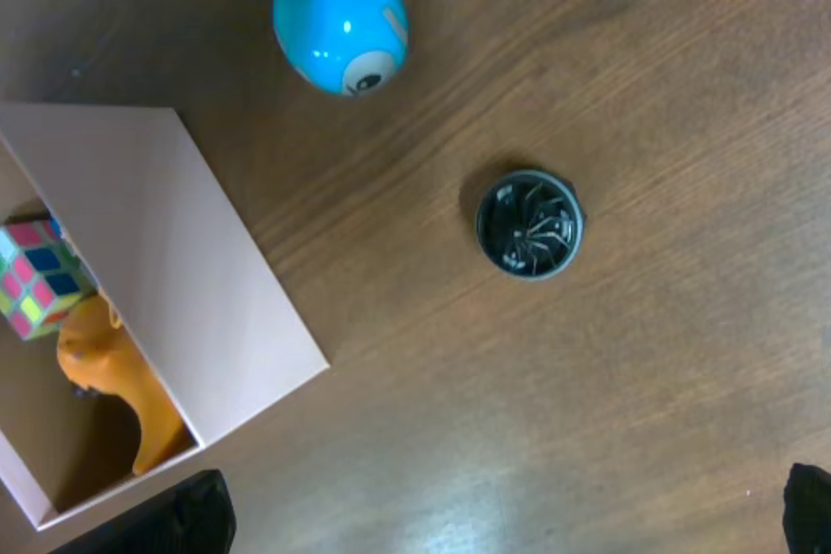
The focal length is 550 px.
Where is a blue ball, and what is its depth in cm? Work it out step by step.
Pixel: (343, 36)
Edges: (282, 47), (407, 47)
Size in pixels = 407 - 282 = 125 px
Physical size ≈ 5.5 cm
Distance = focal length × physical size / size in pixels = 550 × 5.5 / 125 = 24.2 cm
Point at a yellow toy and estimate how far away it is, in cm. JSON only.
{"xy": [101, 360], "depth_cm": 31.1}
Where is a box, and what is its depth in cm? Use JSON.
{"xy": [98, 162], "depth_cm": 27.2}
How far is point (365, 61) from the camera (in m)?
0.240
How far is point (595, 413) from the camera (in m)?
0.303
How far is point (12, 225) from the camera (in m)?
0.338
